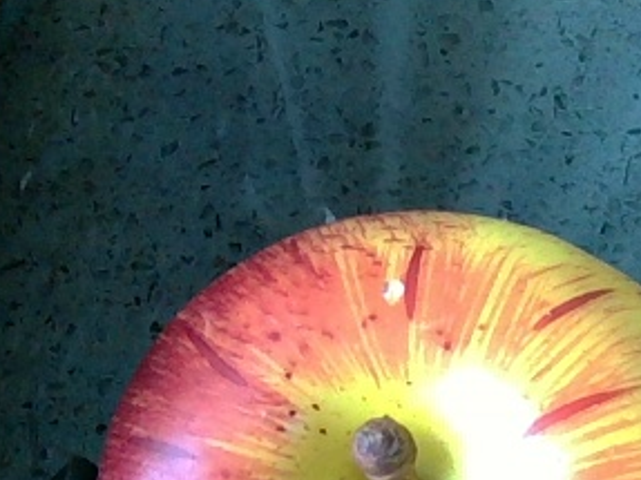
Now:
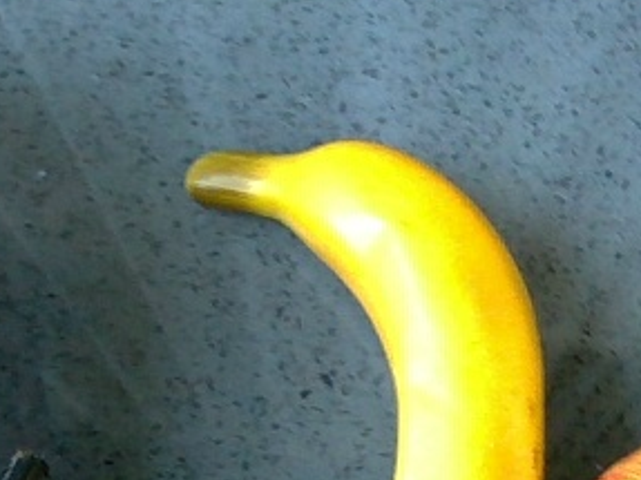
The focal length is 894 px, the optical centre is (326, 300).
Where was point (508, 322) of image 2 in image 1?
out of view
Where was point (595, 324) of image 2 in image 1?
out of view
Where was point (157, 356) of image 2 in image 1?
[480, 46]
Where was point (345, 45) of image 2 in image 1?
out of view
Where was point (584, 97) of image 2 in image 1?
out of view
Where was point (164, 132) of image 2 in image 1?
out of view
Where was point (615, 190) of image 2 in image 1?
out of view
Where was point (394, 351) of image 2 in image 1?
out of view
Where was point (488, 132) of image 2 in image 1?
out of view
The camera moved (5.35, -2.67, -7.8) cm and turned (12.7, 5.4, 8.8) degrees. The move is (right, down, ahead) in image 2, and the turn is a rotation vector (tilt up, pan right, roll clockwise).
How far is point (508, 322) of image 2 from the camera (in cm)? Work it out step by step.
In image 1: out of view, so can't triangulate
Estimated depth ≈ 20.3 cm
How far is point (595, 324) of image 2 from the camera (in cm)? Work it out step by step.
In image 1: out of view, so can't triangulate
Estimated depth ≈ 24.2 cm
